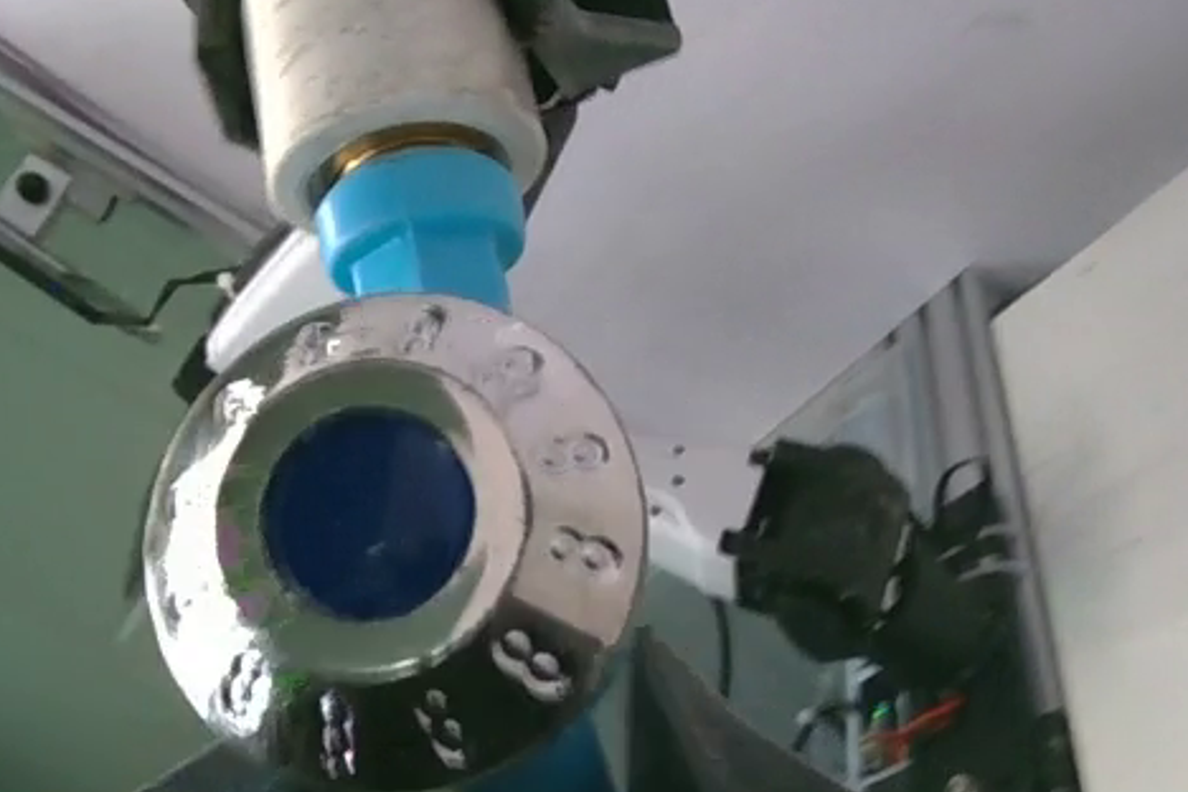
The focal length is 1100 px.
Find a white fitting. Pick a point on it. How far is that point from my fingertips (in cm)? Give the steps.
Where the fingertips would meet: at (500, 650), depth: about 14.9 cm
White fitting: at (387, 54), depth: about 13.0 cm
Forward = object depth - fingertip depth = 13.0 - 14.9 = -1.9 cm
Right of the fingertips: about -1.3 cm
Down from the fingertips: about -7.3 cm
Distance = sqrt(forward^2 + right^2 + down^2) = sqrt((-1.9)^2 + (-1.3)^2 + (-7.3)^2) = 7.7 cm
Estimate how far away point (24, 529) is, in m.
1.259
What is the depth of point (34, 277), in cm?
67.9
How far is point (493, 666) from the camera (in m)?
0.096
